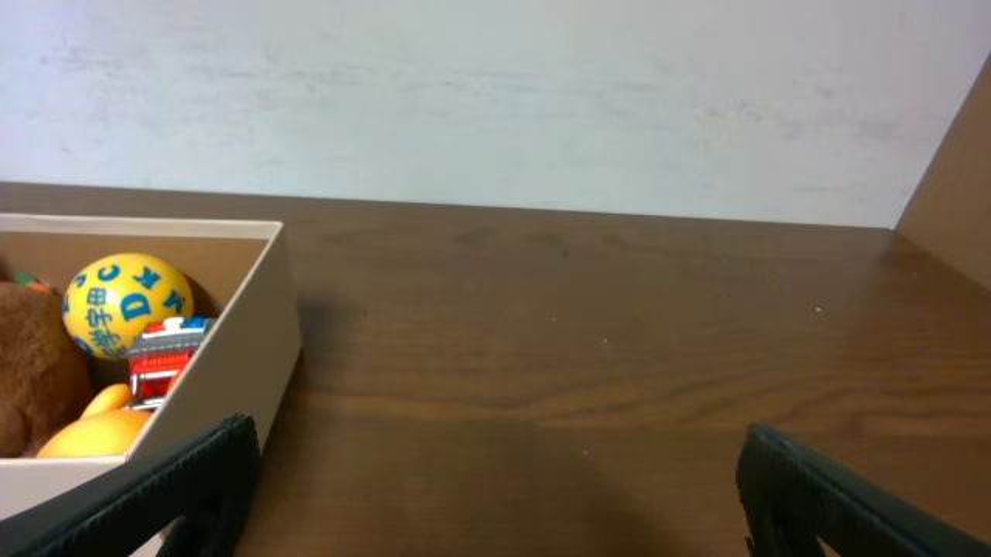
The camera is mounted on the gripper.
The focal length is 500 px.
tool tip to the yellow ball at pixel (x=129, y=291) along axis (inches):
7
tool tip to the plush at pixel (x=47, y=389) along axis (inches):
5
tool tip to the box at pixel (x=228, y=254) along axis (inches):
9
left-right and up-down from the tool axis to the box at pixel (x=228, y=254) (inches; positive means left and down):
[7, 2]
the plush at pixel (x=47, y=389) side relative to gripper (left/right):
left
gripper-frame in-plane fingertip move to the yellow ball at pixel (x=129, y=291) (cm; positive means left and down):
[20, 5]
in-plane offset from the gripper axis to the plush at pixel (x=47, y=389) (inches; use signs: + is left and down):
[9, 3]
